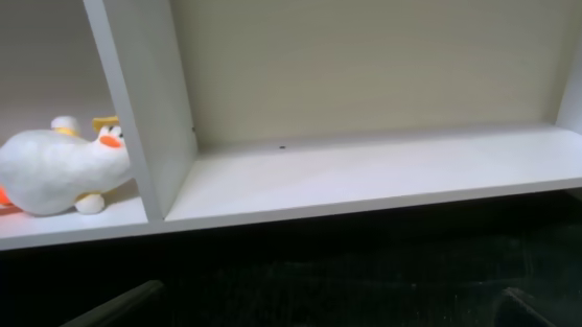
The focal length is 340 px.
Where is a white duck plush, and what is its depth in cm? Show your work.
Location: (61, 169)
Endpoints: (65, 117), (65, 210)
Size in the image = 210 - 117 = 93 px
Real size ~ 8.5 cm
Depth = focal length * real size / size in the image = 340 * 8.5 / 93 = 31.1 cm
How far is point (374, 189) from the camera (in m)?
0.340
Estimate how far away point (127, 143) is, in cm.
26.5
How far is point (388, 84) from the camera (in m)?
0.469
